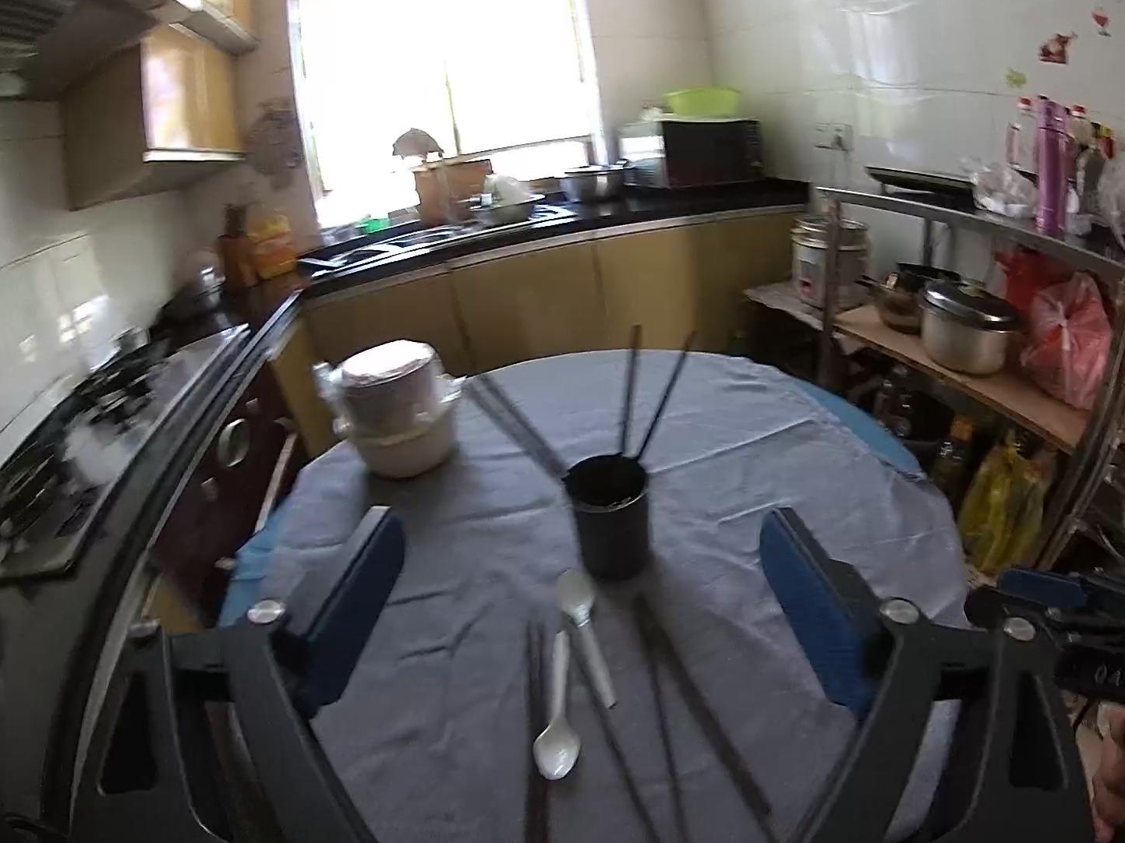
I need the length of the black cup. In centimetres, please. 12.2
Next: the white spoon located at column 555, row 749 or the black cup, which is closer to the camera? white spoon
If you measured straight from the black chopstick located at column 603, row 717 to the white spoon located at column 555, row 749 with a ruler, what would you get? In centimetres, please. 4.8
